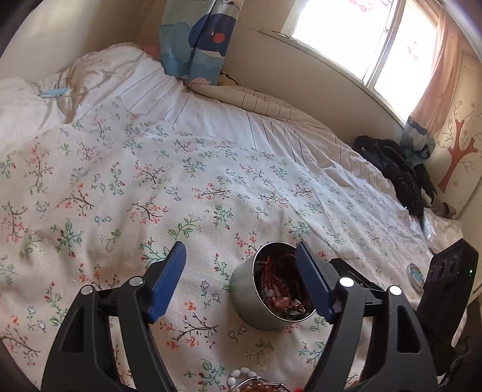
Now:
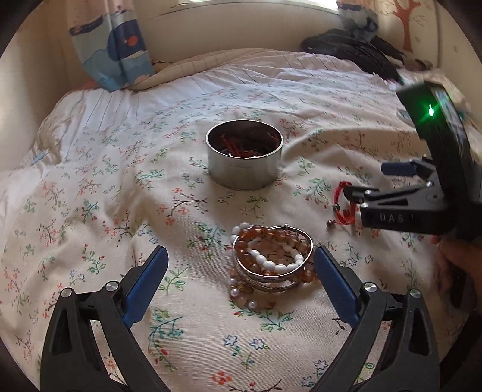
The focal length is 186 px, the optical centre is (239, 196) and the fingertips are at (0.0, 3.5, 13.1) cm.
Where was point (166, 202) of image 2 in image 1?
[174, 320]
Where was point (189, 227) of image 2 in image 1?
[193, 360]
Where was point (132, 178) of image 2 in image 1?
[137, 242]
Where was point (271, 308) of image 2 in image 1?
out of view
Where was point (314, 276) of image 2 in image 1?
out of view
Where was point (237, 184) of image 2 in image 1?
[253, 321]
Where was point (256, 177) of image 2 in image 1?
[273, 323]
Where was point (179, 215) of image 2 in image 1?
[186, 344]
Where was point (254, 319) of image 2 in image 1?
out of view
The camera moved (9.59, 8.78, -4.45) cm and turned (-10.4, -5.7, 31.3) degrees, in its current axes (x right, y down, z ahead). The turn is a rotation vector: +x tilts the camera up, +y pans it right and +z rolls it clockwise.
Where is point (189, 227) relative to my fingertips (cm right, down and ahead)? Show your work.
Match in image 1: (193, 360)
Lens distortion: too large to triangulate
Depth by eye: about 18.0 cm
Right of the camera = (x - centre x) * depth / focal length = (189 - 239) * 18.0 / 186 = -4.8 cm
Down from the camera = (y - centre y) * depth / focal length = (227 - 196) * 18.0 / 186 = 3.0 cm
From the fingertips = (right, down, depth) - fingertips = (-4.8, 3.0, 18.0) - (0.0, 3.5, 13.1) = (-4.8, -0.5, 4.9) cm
Is that point where the fingertips would close? no
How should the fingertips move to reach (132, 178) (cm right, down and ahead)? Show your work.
Match in image 1: (137, 242)
Lens distortion: too large to triangulate
Depth by eye: about 23.8 cm
Right of the camera: about -15.5 cm
Down from the camera: about -2.7 cm
From the fingertips = (right, down, depth) - fingertips = (-15.5, -2.7, 23.8) - (0.0, 3.5, 13.1) = (-15.5, -6.2, 10.7) cm
Is that point where the fingertips would close? no
